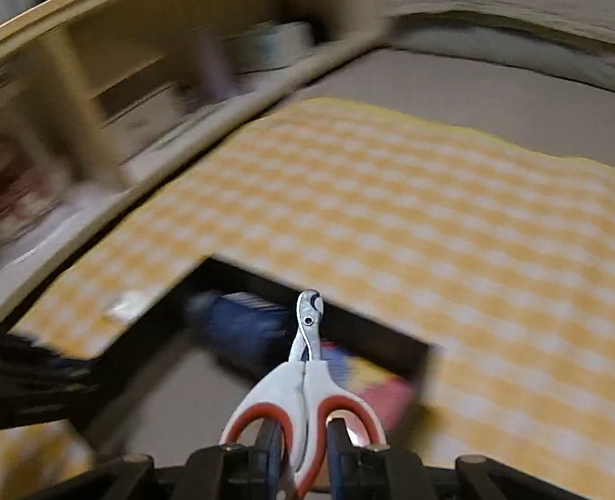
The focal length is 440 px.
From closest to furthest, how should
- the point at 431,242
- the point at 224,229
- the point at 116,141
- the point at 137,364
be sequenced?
1. the point at 137,364
2. the point at 431,242
3. the point at 224,229
4. the point at 116,141

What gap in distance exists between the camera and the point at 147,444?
298 millimetres

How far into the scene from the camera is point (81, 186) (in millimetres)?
605

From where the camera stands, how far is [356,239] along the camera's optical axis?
0.45 meters

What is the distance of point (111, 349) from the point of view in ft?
0.97

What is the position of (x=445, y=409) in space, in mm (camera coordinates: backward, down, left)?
(-289, 112, -100)

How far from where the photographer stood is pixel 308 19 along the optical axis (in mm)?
997

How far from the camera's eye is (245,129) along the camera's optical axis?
0.67 metres

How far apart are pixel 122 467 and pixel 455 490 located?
0.07 m

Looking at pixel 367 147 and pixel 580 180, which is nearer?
pixel 580 180

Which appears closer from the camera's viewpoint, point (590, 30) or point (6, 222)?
point (6, 222)

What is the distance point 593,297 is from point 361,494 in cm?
34.6

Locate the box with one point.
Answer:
(356, 316)

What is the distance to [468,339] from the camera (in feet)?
1.09

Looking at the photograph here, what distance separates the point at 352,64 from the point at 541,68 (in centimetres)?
37.9

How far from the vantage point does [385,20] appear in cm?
87.5

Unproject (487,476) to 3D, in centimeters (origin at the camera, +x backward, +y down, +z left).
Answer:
(-7.4, 4.4, -3.6)

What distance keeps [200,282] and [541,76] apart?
2.430 feet
